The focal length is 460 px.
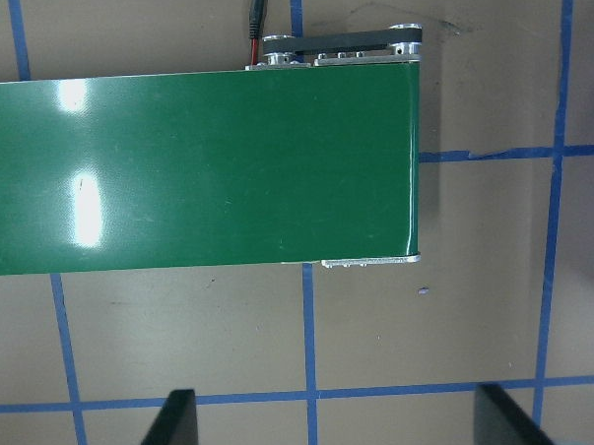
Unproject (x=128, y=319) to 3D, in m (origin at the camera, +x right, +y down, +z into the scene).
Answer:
(-0.168, 0.097, 0.454)

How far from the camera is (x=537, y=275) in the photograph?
0.45 meters

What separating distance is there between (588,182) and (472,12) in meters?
0.20

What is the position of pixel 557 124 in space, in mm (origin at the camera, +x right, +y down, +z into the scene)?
(242, -91, 420)

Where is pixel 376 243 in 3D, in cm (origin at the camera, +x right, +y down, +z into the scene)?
(6.5, 1.7, 36.9)

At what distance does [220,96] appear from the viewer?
347 mm

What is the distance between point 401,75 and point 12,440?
0.53m

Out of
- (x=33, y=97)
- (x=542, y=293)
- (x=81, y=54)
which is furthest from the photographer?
(x=542, y=293)

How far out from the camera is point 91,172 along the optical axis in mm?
357

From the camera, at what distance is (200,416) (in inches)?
18.82

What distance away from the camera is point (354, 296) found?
1.485ft

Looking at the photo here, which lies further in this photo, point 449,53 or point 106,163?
point 449,53

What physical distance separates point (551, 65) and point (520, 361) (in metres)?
0.29

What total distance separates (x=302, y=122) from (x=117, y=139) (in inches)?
5.65

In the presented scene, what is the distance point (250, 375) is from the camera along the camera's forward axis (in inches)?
18.46

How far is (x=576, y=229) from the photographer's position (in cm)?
44.1

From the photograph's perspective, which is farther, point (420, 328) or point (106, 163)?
point (420, 328)

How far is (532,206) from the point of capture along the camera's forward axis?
0.44 m

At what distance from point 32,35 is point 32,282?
0.23 m

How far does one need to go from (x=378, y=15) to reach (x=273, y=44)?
10.6cm

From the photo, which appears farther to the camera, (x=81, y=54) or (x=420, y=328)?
(x=420, y=328)

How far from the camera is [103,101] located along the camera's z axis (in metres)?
0.35

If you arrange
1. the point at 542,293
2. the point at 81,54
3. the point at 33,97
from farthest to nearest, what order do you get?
the point at 542,293 → the point at 81,54 → the point at 33,97
